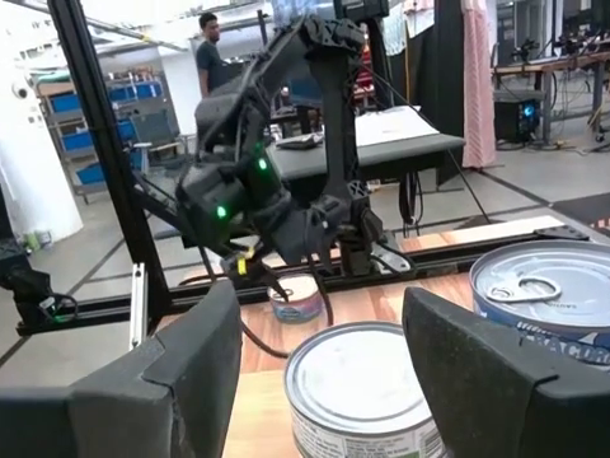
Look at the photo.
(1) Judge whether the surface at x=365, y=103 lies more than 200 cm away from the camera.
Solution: no
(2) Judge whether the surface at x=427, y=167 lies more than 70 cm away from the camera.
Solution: yes
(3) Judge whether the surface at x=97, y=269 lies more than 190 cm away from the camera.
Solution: yes
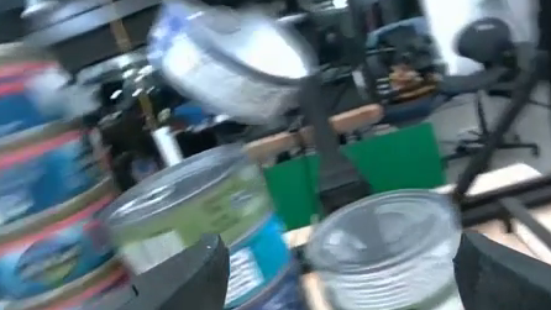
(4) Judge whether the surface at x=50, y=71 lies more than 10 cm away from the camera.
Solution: yes
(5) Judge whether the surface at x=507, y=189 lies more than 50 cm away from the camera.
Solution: yes
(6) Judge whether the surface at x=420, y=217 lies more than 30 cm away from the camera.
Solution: no
